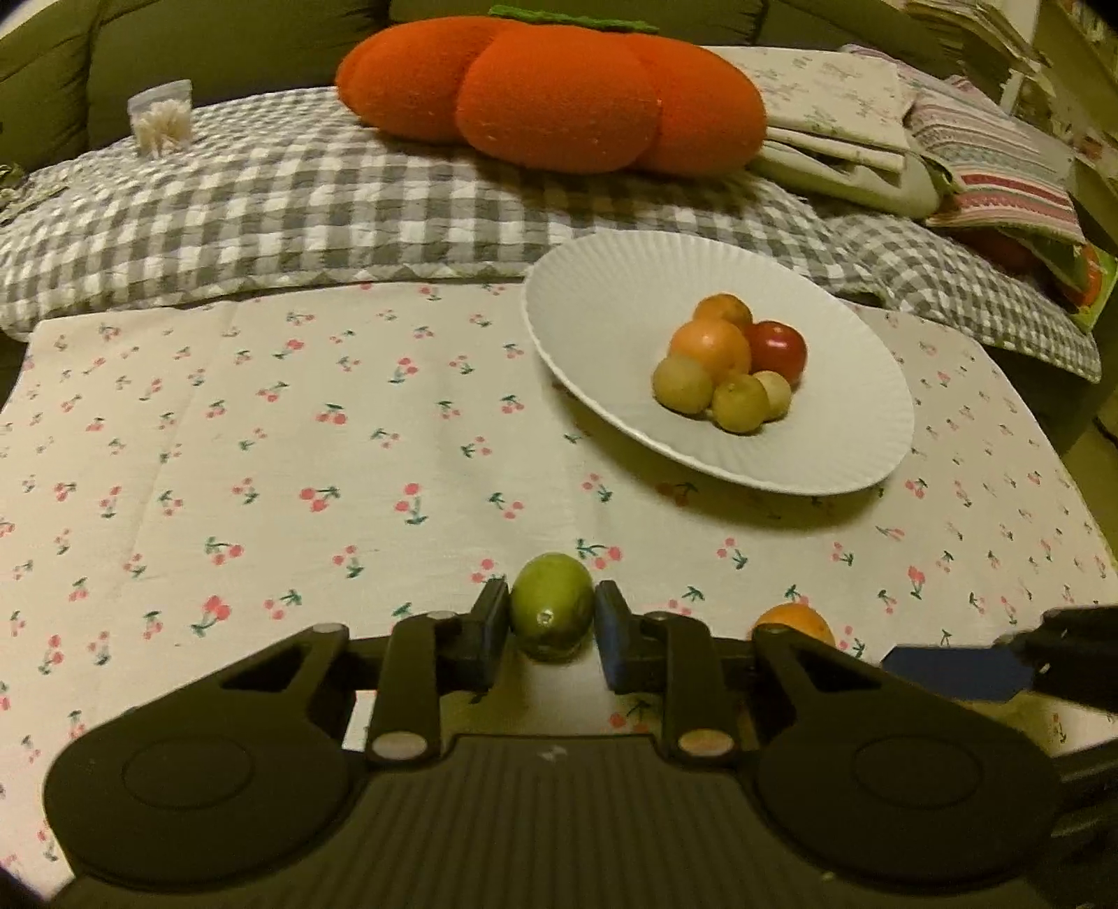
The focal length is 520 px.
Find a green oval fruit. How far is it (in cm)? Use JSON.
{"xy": [553, 591], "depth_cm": 14.6}
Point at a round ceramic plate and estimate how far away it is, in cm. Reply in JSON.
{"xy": [607, 298], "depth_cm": 28.0}
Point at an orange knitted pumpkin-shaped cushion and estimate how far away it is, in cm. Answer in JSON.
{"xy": [568, 99], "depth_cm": 25.2}
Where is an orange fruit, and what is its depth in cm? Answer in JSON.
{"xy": [716, 345], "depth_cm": 23.5}
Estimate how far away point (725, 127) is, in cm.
28.8
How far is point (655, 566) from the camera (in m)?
0.197
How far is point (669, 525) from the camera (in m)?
0.209
